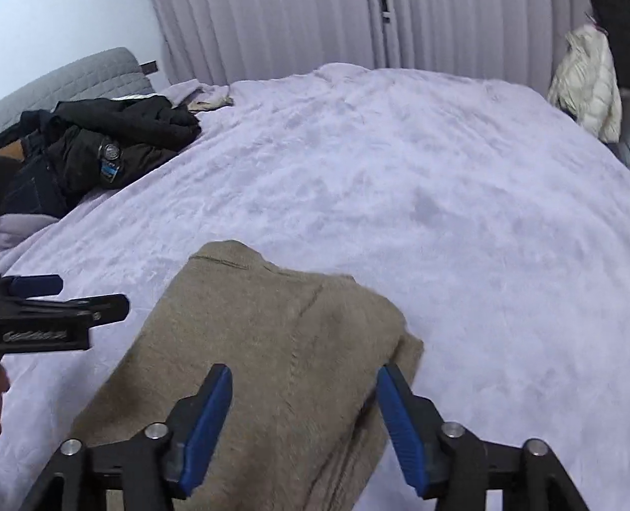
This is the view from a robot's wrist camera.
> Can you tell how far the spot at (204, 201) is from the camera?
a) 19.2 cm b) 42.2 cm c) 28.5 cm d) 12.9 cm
b
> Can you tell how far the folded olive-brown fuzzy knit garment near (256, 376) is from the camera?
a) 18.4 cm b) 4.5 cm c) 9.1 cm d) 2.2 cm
a
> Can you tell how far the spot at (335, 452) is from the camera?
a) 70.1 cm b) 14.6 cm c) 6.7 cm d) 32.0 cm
b
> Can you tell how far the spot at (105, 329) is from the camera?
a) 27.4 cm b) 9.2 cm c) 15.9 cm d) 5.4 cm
a
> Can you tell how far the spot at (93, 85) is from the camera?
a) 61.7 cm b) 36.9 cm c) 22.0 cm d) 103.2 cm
d
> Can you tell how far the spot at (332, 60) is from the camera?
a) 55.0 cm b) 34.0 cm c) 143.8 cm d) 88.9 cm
c
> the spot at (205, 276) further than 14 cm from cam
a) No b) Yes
b
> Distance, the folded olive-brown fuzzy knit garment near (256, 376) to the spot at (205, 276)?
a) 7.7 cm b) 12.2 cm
b
